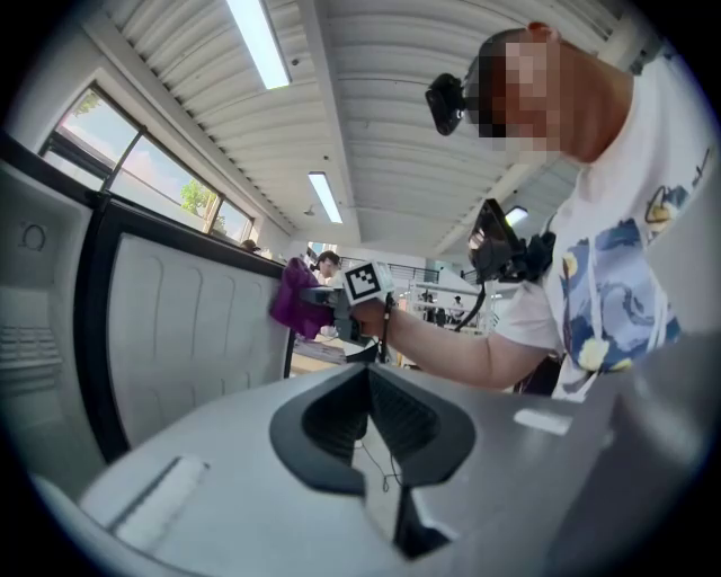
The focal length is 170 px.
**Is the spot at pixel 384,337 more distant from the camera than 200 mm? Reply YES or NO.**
YES

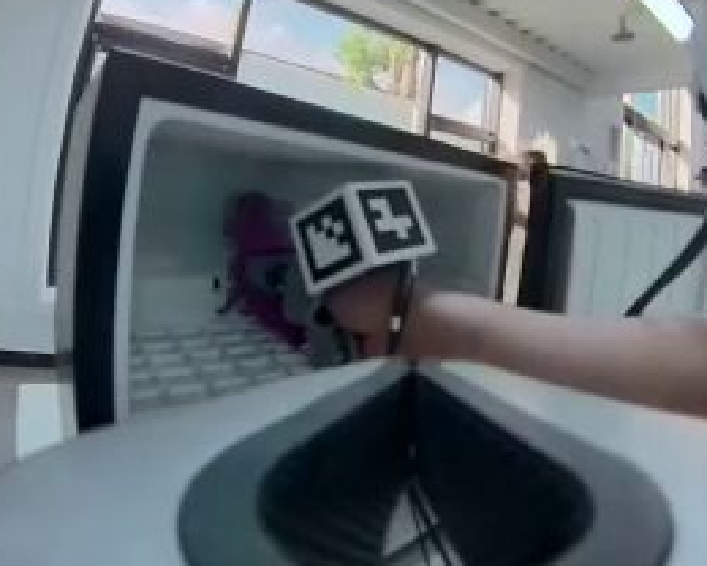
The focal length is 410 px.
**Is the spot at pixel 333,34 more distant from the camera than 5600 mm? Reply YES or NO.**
NO

